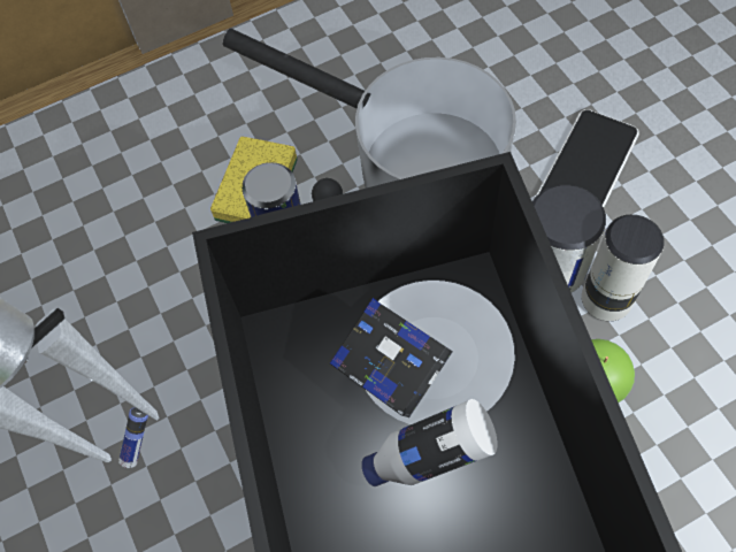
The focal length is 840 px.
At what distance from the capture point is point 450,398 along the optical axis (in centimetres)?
83.5

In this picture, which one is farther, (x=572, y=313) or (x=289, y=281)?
(x=289, y=281)

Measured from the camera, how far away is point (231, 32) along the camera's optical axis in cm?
91.8

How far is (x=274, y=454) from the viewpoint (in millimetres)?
823

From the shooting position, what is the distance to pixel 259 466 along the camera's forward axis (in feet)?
2.284

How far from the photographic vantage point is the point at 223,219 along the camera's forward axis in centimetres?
94.4

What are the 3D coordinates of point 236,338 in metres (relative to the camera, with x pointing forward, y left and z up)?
(0.784, 0.123, -0.059)

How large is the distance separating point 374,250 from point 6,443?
420mm

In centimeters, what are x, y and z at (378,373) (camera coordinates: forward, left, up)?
(79.9, -1.0, -9.3)

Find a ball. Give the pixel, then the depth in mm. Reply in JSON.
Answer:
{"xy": [326, 189], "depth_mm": 925}

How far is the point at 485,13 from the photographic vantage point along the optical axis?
107.9 cm

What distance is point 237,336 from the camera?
801mm

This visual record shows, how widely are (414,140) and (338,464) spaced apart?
1.286ft

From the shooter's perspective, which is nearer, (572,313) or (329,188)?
(572,313)

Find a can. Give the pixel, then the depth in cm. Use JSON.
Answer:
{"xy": [621, 266], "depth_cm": 76.8}

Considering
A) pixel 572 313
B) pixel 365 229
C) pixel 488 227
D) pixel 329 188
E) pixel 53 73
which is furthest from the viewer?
pixel 53 73

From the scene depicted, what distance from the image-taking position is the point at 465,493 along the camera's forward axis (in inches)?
31.35

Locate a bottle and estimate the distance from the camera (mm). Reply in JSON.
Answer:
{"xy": [432, 446], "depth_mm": 739}

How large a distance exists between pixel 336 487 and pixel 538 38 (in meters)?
0.612

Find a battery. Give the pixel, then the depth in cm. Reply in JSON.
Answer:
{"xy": [132, 438], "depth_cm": 64.7}

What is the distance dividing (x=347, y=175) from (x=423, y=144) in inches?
3.82
